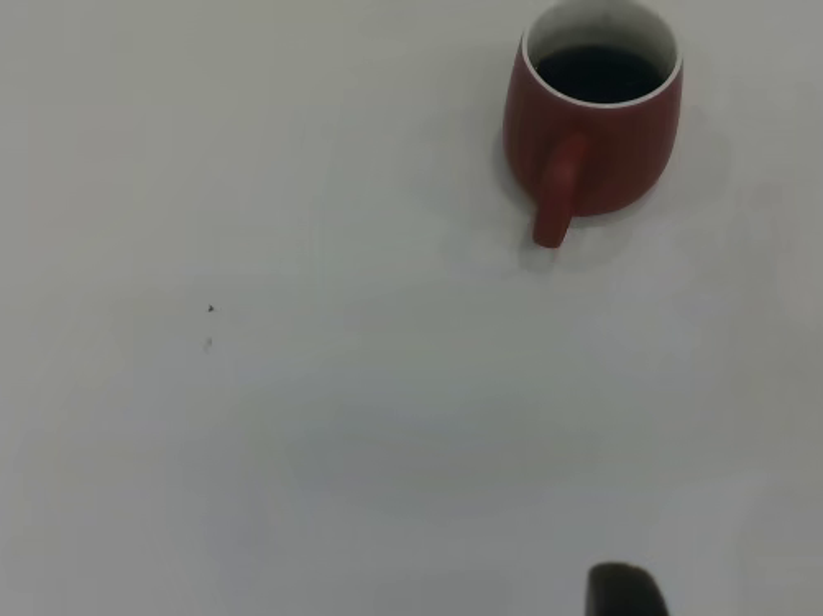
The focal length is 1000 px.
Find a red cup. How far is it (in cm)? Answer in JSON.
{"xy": [593, 115], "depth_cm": 49.3}
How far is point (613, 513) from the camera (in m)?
0.491
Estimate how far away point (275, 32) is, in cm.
63.8
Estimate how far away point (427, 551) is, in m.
0.487
